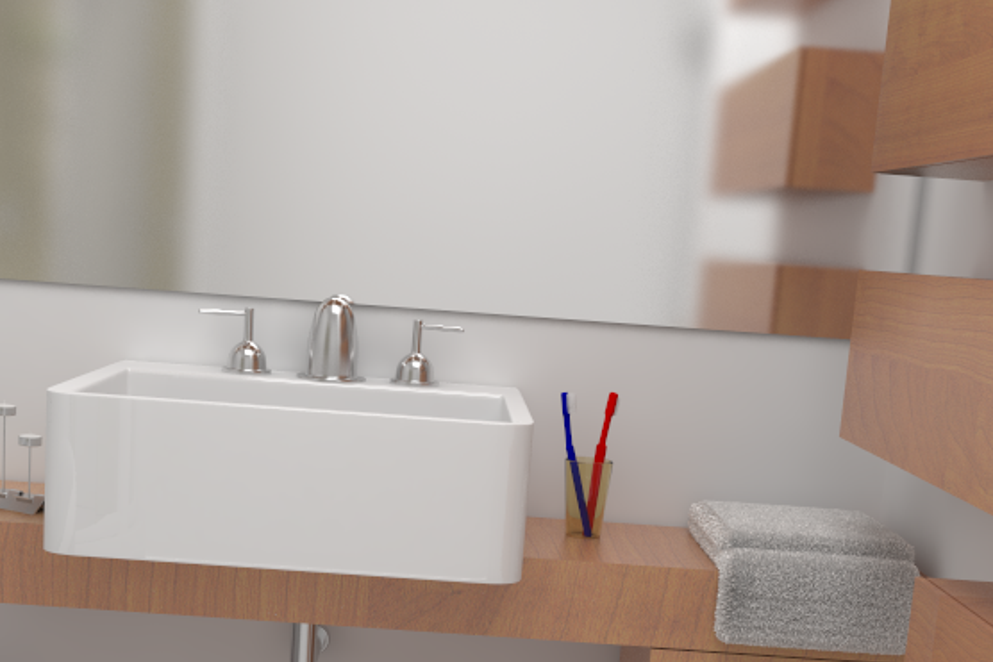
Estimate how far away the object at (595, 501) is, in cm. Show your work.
Edge pixels: (590, 457), (575, 537)
True size ≈ 13.0 cm
Size in the image = √((590 − 575)² + (537 − 457)²) = 81 px
Focal length ≈ 1580 px
Distance = focal length × true size ÷ size in the image = 1580 × 13.0 ÷ 81 = 253.6 cm
